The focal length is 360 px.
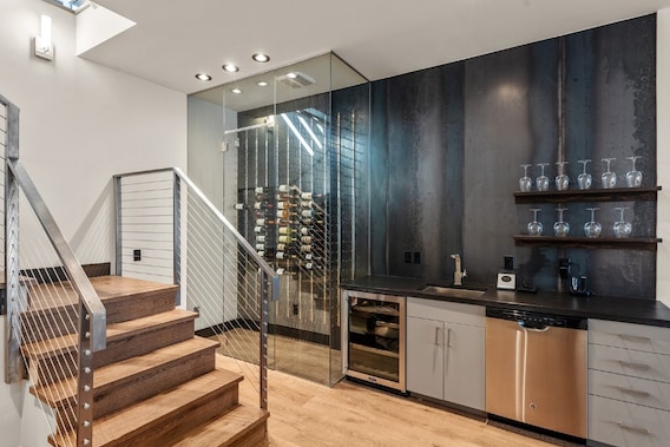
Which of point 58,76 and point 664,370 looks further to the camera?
point 58,76

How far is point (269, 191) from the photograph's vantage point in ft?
12.3

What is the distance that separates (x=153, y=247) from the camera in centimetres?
382

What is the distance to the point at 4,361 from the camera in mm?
2058

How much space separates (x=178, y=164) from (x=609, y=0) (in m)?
4.18

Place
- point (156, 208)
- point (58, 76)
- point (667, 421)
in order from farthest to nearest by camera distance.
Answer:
point (156, 208), point (58, 76), point (667, 421)

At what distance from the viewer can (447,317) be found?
270 cm

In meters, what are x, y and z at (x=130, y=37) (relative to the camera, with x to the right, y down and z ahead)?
(-1.66, -1.51, 2.98)

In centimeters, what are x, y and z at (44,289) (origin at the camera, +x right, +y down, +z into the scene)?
(-225, 52, 281)

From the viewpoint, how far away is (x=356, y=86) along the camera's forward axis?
3.81 metres

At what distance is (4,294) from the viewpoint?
80.8 inches

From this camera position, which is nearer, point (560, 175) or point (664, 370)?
point (664, 370)

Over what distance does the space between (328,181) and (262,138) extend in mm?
944

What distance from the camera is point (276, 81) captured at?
3586 millimetres

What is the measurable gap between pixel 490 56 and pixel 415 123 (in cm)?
85

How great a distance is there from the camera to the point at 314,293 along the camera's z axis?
11.4 ft

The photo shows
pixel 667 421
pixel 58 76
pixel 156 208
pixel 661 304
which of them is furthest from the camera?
pixel 156 208

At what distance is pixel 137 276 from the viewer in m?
3.72

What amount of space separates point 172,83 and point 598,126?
407 centimetres

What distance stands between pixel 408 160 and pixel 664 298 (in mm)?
2277

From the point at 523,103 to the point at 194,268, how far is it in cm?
379

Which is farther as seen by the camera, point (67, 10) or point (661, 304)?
point (67, 10)

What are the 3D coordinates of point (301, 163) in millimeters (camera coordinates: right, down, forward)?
(-326, -589, 3525)
